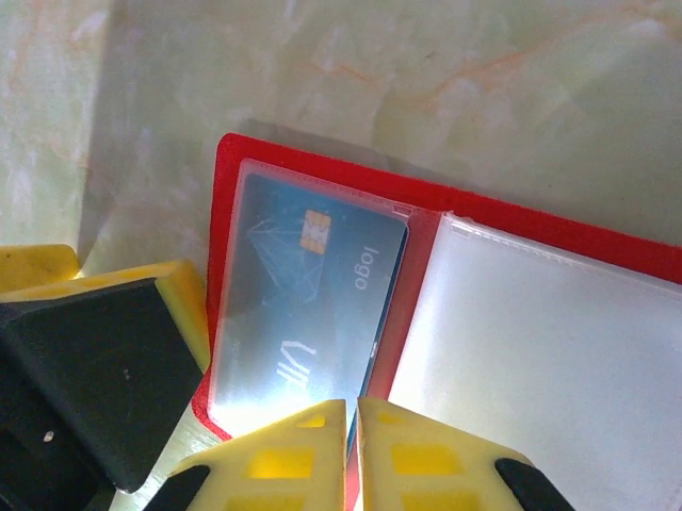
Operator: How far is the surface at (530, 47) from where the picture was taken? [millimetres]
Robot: 88
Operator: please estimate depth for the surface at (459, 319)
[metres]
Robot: 0.102
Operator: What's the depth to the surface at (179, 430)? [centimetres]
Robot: 17.8
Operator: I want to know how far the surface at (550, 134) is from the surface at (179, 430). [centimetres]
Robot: 17.8
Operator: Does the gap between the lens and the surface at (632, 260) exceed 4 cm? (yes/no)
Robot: Yes.
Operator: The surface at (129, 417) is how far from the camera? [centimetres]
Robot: 10.7
